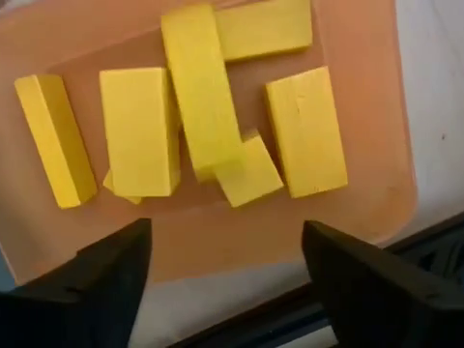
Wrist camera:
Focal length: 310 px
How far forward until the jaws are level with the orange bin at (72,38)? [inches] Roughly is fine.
4 in

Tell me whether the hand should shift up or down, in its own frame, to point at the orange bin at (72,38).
Up

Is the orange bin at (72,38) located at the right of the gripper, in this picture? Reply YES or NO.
NO

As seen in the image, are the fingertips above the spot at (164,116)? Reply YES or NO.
NO

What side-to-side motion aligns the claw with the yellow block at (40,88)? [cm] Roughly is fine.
Left: 10 cm

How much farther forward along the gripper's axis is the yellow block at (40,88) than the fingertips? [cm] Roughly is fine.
8 cm

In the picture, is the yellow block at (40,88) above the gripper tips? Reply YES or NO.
YES

